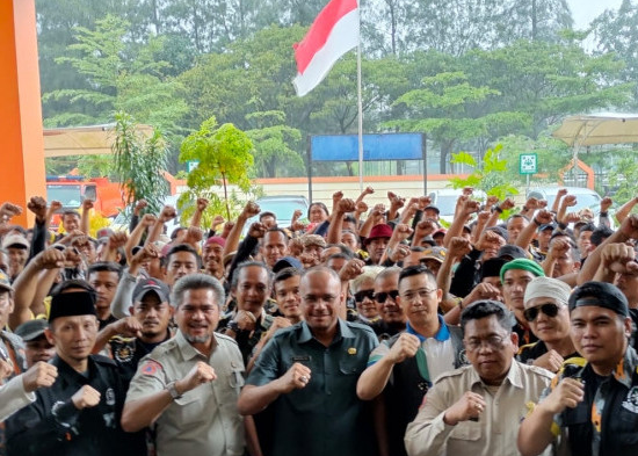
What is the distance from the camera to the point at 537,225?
182 inches

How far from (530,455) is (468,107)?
18.0m

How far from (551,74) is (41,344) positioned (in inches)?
715

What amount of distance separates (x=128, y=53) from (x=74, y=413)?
1996 cm

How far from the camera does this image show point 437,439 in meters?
2.22

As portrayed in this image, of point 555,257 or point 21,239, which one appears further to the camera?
point 21,239

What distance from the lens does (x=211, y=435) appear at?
267 centimetres

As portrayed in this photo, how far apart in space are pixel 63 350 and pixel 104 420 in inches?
11.9

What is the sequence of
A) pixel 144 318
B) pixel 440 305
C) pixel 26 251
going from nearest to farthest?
pixel 144 318 → pixel 440 305 → pixel 26 251

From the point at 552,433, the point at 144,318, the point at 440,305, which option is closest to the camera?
the point at 552,433

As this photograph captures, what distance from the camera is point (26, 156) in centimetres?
913

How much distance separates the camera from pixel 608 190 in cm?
1755

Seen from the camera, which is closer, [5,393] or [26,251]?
[5,393]

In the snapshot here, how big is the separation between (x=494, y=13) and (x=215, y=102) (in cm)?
858

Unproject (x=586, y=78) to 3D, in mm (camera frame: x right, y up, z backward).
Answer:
(7302, 4087, -18375)

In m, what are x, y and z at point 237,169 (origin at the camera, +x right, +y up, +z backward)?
(-1.09, 0.78, -9.21)

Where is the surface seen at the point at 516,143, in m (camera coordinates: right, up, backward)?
(5.48, 2.35, -18.67)

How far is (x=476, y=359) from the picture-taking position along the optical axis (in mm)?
2363

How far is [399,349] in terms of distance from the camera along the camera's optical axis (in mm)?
2297

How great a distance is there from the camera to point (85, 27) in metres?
21.1

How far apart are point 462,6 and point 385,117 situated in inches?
157

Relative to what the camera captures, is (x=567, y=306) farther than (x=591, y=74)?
No

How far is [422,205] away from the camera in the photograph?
6707 millimetres
